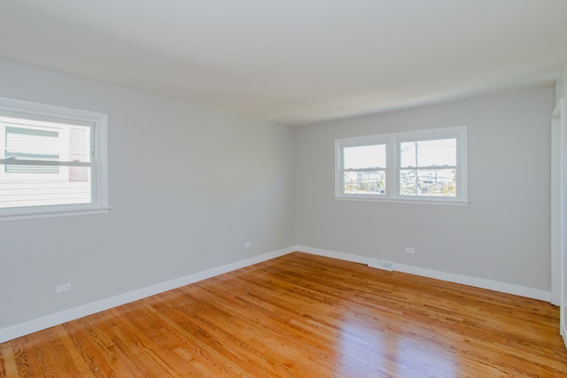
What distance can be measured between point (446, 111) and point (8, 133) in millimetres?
5148

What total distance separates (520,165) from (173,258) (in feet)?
15.1

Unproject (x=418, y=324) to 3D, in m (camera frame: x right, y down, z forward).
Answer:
(1.35, 1.36, 2.87)

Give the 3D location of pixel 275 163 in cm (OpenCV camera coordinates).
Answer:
(-14, -49, 546)

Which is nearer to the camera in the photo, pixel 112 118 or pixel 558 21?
pixel 558 21

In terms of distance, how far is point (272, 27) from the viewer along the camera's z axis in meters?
2.04

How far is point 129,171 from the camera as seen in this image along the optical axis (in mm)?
3428

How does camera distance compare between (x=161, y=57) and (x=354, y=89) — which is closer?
(x=161, y=57)

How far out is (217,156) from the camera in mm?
4395

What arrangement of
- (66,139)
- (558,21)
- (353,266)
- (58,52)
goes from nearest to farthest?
(558,21)
(58,52)
(66,139)
(353,266)

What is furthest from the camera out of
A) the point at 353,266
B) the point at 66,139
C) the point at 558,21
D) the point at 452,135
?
the point at 353,266

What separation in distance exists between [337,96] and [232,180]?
6.81 ft

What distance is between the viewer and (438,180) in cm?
425

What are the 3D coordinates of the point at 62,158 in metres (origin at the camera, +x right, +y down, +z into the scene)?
(-2.31, -0.31, 2.99)

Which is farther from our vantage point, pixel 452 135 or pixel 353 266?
pixel 353 266

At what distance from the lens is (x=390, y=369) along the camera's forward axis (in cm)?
219

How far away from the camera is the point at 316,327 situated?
111 inches

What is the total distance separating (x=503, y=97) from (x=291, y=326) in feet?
12.5

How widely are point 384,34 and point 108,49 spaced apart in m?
2.23

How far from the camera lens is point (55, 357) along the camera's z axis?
236cm

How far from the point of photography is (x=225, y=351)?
2447 millimetres

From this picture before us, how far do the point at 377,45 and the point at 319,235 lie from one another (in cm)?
387

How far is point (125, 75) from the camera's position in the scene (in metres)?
2.99
